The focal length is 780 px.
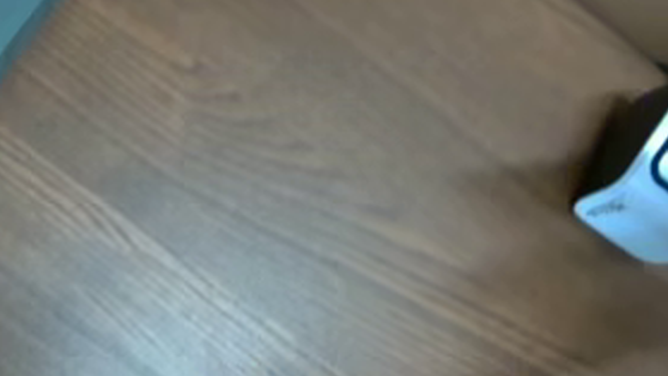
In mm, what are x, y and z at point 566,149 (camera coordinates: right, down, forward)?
(180, -31, 664)

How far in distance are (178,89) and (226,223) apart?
0.329 feet

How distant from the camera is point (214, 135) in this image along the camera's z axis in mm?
543

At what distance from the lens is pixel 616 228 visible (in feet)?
2.119

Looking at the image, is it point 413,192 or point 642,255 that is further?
point 642,255

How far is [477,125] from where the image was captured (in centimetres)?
63.4

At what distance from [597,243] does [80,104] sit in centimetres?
41.5

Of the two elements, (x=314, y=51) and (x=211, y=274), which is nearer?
(x=211, y=274)

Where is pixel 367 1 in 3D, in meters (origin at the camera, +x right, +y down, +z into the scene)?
(0.023, -0.145, 0.615)

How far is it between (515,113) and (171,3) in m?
0.287

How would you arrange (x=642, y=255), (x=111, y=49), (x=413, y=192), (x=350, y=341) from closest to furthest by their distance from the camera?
(x=111, y=49)
(x=350, y=341)
(x=413, y=192)
(x=642, y=255)

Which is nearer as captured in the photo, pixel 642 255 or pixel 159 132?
pixel 159 132

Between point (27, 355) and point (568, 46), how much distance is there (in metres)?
0.493

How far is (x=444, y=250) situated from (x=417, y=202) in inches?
1.58

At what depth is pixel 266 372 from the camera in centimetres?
52.8

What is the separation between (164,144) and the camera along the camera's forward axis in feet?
1.727

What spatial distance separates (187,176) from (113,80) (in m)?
0.084

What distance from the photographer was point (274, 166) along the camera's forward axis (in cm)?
55.8

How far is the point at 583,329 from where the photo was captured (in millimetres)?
638

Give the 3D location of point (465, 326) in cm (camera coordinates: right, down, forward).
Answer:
(9.2, 10.1, 59.7)

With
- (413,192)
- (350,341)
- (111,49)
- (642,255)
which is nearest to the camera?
(111,49)

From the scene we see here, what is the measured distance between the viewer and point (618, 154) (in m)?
0.639

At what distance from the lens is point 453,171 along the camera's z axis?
61.8 cm
